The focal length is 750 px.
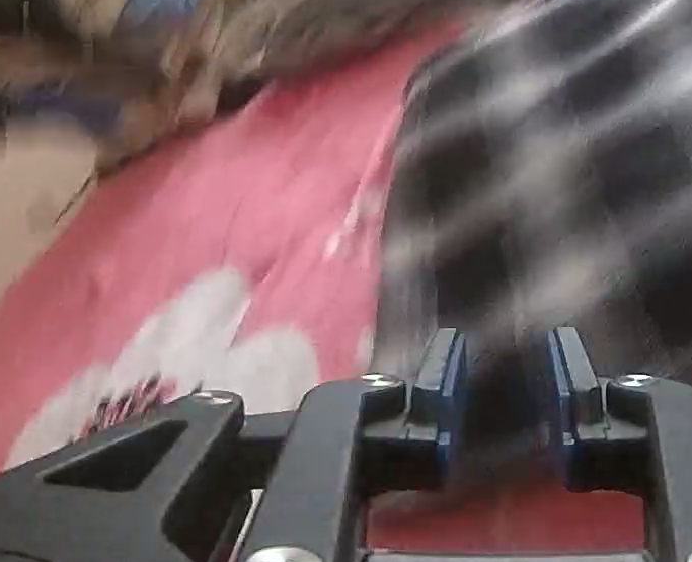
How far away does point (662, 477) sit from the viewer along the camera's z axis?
0.069 meters

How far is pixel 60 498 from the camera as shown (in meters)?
0.068

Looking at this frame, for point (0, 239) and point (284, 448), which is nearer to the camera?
point (284, 448)

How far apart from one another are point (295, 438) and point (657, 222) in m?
0.139

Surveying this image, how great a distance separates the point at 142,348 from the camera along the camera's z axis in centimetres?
33.3

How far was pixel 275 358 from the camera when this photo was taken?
10.59 inches

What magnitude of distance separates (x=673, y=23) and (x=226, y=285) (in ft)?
0.698

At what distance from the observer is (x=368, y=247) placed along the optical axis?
0.291 m

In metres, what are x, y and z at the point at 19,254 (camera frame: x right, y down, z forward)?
(-0.671, -0.032, 1.445)

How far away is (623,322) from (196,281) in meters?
0.223

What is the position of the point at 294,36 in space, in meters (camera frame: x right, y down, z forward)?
(-0.042, -0.178, 0.540)

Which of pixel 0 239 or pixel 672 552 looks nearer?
pixel 672 552

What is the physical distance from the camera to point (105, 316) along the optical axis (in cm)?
38.6

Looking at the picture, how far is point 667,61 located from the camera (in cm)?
22.1

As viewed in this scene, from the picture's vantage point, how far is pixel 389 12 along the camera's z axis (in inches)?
19.65

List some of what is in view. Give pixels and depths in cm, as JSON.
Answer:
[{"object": "red flowered bedspread", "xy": [189, 243], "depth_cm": 38.8}]

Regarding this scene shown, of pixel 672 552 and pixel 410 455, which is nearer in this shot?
pixel 672 552
